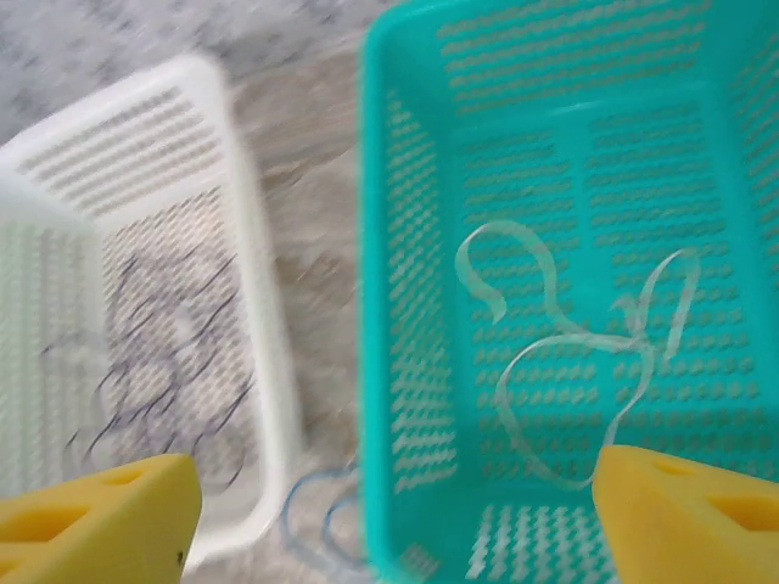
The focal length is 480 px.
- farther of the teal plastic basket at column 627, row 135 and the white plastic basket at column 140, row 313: the white plastic basket
